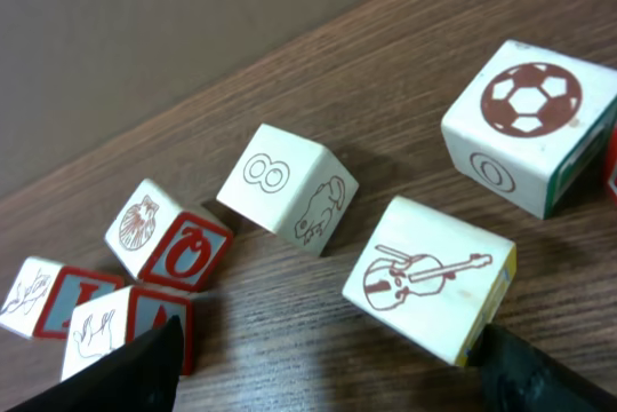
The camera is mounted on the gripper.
> In the camera image, with column numbers increasing leftward, does the whitish wooden cube at (530,118) have a smaller or larger column number than the gripper?
[a] smaller
[b] larger
[a]
> Which side of the image centre has room free of the whitish wooden cube at (530,118), left or right?
[a] left
[b] right
[a]
> If the outline-printed cube at (55,286) gets towed away from the middle of the image, which side goes last, left or right?
[a] right
[b] left
[a]
> Towing the whitish wooden cube at (530,118) and the outline-printed cube at (55,286) away from the lens together, is the outline-printed cube at (55,286) the trailing one?
[a] no
[b] yes
[a]
